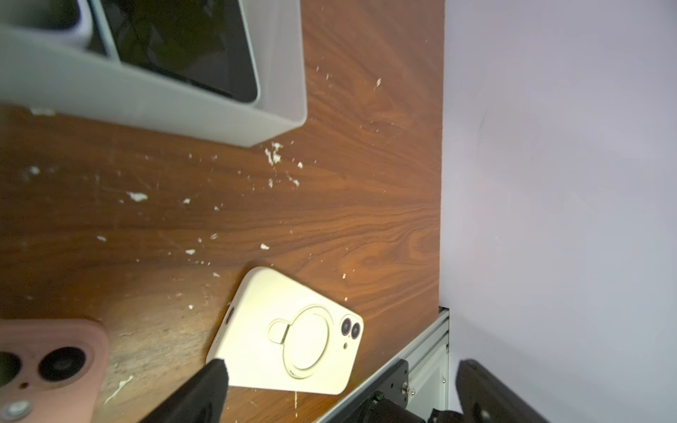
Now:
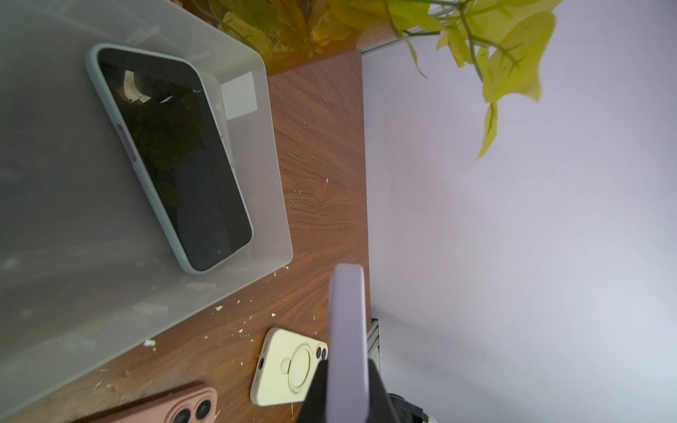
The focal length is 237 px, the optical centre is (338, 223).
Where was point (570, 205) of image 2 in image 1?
out of view
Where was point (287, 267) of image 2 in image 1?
[297, 178]
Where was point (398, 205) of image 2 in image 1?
[491, 147]
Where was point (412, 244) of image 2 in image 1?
[510, 204]
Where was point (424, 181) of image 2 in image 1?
[540, 105]
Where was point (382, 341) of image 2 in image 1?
[452, 339]
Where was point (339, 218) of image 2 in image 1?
[396, 147]
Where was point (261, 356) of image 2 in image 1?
[233, 304]
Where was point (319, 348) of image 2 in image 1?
[348, 321]
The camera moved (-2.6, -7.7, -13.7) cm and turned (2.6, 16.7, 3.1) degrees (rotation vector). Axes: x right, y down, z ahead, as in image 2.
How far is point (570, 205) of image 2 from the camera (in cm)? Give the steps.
Match in image 1: out of view, so can't triangulate
Depth: about 49.1 cm
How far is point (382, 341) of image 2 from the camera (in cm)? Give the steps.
Match in image 1: (452, 339)
Lens distortion: small, but non-square pixels can throw off triangulation
Depth: about 66.7 cm
